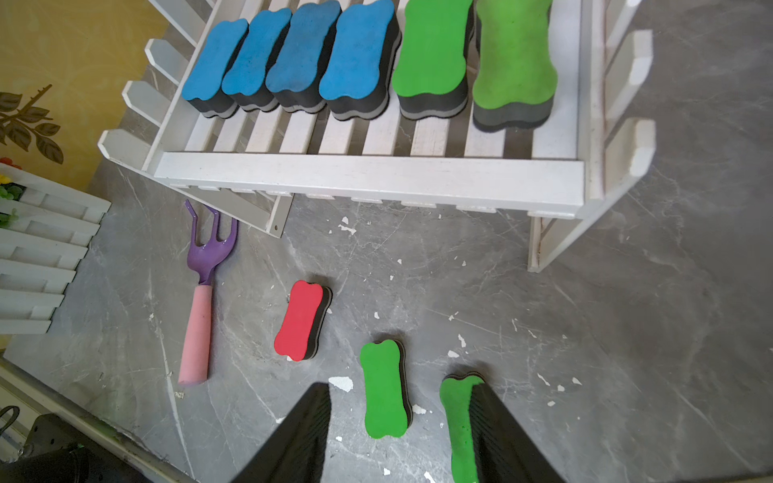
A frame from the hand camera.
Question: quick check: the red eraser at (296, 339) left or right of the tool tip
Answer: Left.

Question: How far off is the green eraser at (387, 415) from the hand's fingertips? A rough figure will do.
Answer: Around 159 millimeters.

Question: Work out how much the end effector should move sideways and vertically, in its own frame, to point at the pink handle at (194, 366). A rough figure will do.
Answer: Left by 219 millimeters and down by 155 millimeters.

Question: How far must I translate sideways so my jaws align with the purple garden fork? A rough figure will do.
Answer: Left by 246 millimeters.

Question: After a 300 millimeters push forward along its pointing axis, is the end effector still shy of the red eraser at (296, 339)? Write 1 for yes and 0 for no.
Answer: 0

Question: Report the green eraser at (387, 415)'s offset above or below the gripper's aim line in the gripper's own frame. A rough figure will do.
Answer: Down by 136 millimeters.

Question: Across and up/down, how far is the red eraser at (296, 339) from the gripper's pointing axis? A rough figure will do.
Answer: Left by 98 millimeters and down by 111 millimeters.

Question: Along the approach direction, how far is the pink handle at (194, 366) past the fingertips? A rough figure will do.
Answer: Around 143 millimeters.

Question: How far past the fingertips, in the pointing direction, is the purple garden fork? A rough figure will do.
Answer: Around 241 millimeters.

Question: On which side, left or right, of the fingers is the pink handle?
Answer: Left.

